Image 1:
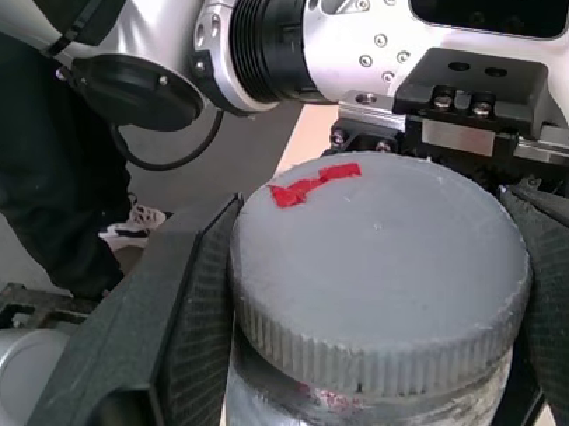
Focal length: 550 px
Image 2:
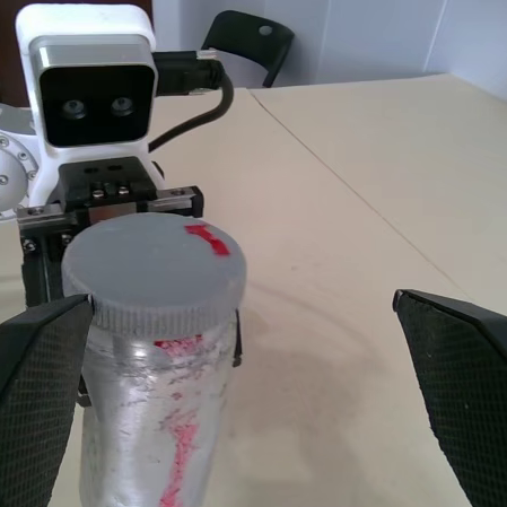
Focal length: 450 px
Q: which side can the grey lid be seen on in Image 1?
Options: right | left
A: right
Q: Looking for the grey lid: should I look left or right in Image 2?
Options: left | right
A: left
